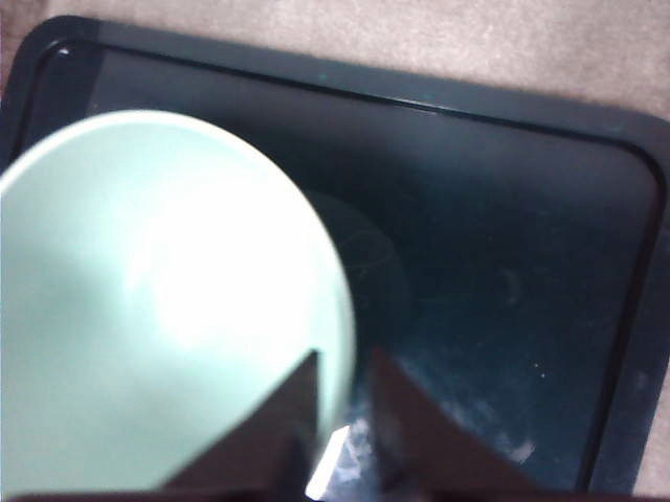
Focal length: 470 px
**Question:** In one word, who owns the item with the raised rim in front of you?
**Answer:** Unknown

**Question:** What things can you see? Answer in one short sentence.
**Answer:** I can see a pale green bowl or plate, a dark tray, a greyish surface and the blurry tips of a gripper.

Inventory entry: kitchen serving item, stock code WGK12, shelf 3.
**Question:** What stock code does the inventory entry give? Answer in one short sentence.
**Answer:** The stock code is WGK12.

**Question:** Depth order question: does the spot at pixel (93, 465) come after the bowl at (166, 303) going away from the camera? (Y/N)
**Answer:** N

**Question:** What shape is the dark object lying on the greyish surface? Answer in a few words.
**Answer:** Rectangular with rounded corners

